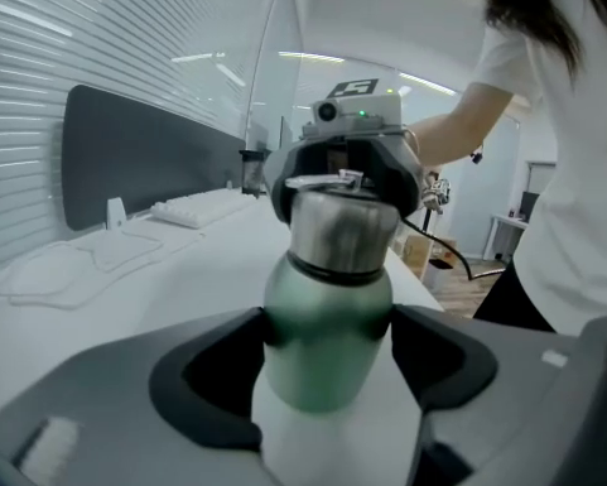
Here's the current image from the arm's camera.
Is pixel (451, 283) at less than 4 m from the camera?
yes

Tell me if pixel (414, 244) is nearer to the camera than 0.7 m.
no

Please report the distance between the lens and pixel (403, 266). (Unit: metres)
0.306

